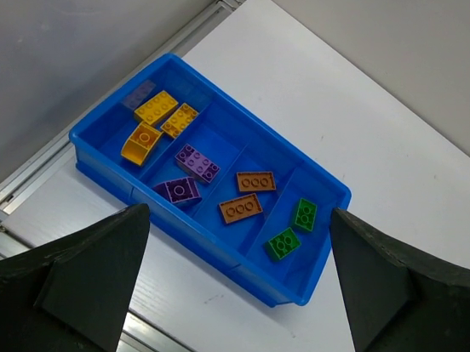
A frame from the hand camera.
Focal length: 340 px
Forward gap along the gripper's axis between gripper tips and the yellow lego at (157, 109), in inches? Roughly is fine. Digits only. 12
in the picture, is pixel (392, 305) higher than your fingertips no
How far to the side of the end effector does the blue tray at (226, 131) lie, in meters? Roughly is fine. left by 0.04
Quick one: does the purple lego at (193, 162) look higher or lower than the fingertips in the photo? higher
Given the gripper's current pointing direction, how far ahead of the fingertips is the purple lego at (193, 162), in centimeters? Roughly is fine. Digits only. 24
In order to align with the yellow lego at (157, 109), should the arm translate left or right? left
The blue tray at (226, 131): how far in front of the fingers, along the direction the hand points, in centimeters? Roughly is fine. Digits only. 31
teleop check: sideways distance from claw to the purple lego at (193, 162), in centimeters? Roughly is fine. left by 8
